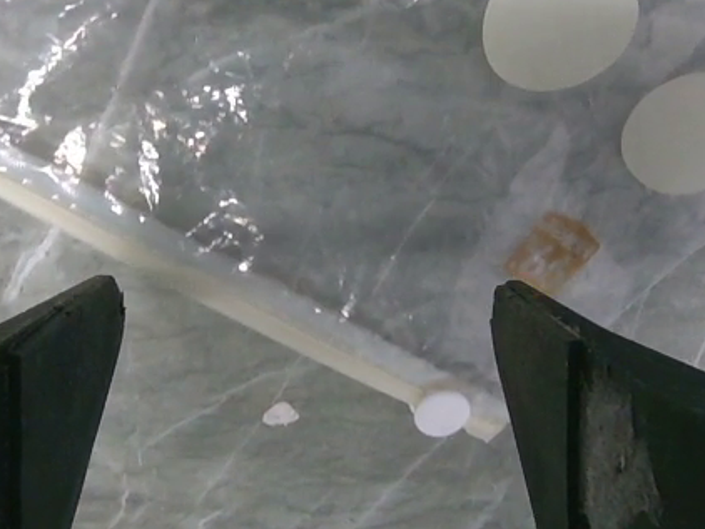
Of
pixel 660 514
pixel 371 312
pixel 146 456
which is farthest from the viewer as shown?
pixel 146 456

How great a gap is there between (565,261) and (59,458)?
12.4 centimetres

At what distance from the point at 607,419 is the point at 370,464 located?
128mm

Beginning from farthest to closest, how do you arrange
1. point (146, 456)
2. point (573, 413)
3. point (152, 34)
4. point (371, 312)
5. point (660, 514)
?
point (146, 456) > point (371, 312) > point (152, 34) > point (573, 413) > point (660, 514)

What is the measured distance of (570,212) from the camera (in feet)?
0.530

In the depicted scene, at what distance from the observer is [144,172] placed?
14.8 centimetres

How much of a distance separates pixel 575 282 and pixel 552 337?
0.221 ft

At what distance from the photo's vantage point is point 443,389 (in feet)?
0.632

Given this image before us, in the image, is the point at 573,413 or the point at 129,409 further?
the point at 129,409

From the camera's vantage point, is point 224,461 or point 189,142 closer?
point 189,142

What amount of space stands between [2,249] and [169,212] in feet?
0.141

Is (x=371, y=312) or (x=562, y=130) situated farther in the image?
(x=371, y=312)

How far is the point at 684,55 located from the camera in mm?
141

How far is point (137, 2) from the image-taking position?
127 millimetres

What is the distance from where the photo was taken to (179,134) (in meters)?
0.143

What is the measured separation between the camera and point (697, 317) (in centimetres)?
18.3

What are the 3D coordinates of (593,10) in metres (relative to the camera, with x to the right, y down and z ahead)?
(0.050, -0.053, 0.134)

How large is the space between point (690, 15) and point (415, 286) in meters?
0.087

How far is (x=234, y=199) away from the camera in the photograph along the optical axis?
0.503 feet

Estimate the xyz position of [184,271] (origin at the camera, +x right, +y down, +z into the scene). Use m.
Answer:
(-0.042, 0.002, 0.164)

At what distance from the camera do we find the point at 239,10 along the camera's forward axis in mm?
129

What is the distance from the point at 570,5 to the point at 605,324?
89mm

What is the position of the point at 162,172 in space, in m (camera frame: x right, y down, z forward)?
(-0.044, -0.021, 0.148)
